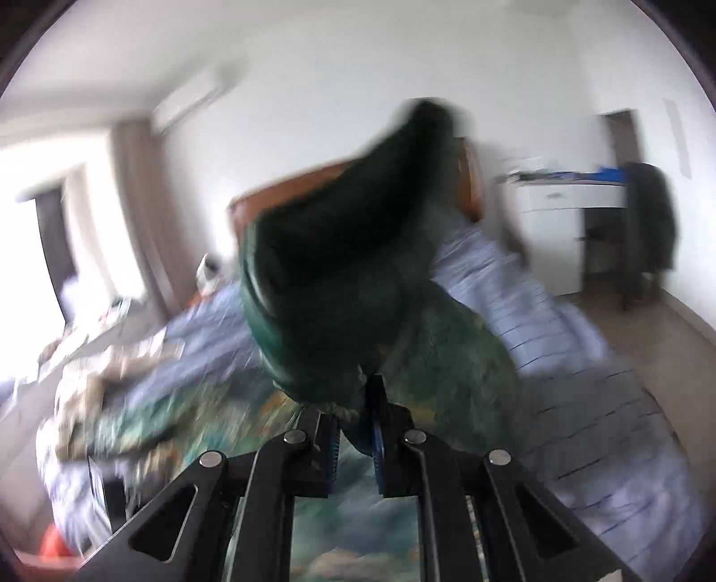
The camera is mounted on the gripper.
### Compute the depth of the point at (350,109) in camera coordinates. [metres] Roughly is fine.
approximately 1.58 m

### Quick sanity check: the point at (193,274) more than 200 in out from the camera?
nope

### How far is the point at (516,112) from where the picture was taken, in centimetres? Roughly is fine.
approximately 134 cm

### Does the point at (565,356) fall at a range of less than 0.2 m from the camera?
nope

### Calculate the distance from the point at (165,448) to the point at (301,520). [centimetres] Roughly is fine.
approximately 31 cm

